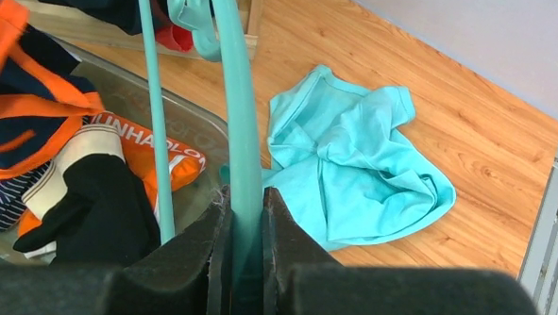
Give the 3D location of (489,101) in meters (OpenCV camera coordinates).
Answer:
(0.325, -0.087, 0.632)

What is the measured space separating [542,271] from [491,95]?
263 millimetres

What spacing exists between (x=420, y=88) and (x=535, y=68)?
16.2 centimetres

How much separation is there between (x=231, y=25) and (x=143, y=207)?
12.47 inches

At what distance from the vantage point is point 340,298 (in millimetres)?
33

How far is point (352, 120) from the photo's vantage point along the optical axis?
526mm

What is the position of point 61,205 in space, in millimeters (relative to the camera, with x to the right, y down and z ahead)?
(-217, 47, 399)

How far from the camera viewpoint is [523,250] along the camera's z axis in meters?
0.553

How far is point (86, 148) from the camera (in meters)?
0.386

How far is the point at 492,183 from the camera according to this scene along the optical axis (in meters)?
0.581

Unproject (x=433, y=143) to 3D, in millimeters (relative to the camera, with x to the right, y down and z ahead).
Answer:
(222, -20, 588)

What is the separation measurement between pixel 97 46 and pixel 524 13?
0.579 meters

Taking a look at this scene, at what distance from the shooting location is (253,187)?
12.0cm

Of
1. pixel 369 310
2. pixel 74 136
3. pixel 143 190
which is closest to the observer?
pixel 369 310

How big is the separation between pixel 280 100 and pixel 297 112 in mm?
34

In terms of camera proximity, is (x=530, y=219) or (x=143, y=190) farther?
(x=530, y=219)

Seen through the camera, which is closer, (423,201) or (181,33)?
(181,33)

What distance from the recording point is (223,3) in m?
0.137

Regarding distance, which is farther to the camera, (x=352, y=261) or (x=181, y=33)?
(x=352, y=261)

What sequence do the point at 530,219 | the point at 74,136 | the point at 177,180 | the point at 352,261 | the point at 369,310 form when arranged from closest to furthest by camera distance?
the point at 369,310 → the point at 74,136 → the point at 177,180 → the point at 352,261 → the point at 530,219

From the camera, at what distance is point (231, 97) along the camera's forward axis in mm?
125

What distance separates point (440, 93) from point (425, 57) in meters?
0.067

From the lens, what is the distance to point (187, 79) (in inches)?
21.98
